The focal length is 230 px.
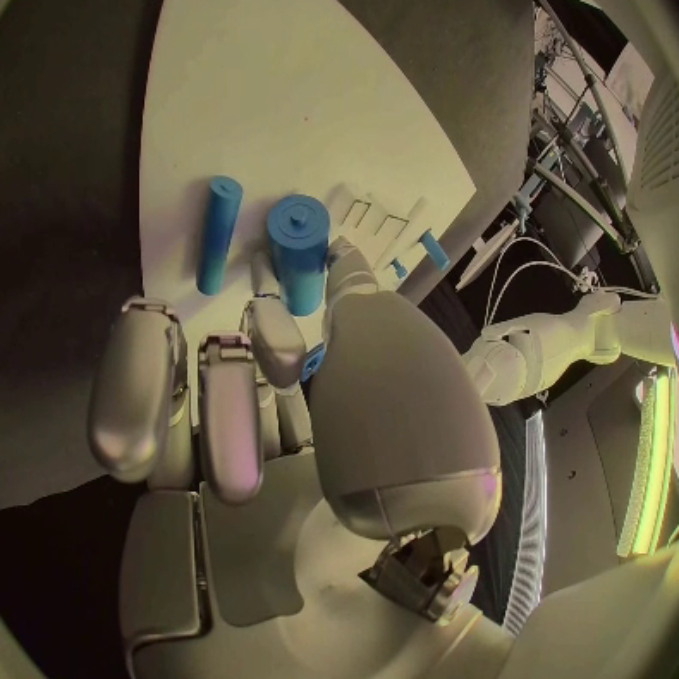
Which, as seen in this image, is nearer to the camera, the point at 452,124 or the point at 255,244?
the point at 255,244

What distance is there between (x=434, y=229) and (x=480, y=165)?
99 mm

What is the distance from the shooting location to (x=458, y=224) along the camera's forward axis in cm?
36.9

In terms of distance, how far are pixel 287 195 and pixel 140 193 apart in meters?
0.073

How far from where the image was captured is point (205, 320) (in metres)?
0.144

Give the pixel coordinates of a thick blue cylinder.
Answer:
(298, 244)

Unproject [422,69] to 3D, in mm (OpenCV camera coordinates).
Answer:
(52, -124, 94)

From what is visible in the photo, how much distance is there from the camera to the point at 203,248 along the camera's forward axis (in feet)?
0.292

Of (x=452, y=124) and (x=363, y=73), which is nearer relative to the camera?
(x=363, y=73)

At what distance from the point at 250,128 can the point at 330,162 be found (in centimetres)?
5.2

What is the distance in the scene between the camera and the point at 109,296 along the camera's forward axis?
0.262 feet

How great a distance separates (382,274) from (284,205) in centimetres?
18.9

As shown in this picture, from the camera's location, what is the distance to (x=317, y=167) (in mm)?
109

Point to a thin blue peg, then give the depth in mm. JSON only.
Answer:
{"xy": [217, 231], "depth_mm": 83}

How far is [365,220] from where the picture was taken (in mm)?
151

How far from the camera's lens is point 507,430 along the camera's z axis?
1.949 meters

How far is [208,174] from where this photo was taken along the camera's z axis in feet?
0.246

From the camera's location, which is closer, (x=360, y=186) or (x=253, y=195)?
(x=253, y=195)

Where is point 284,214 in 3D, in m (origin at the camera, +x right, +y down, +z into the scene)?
(-0.027, -0.051, 0.107)
